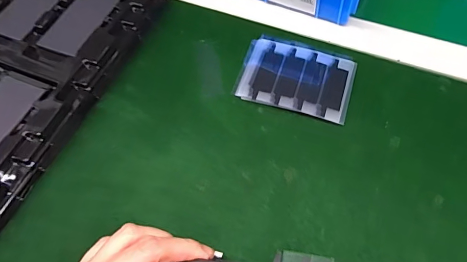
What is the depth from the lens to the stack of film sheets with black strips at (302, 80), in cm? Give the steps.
Edges: (242, 65), (351, 93)
Physical size across the view ~ 10.6 cm
Size in the image = sqrt((351 - 242)**2 + (93 - 65)**2) = 113 px
Focal length ~ 380 px
Distance = focal length * physical size / size in the image = 380 * 10.6 / 113 = 35.6 cm
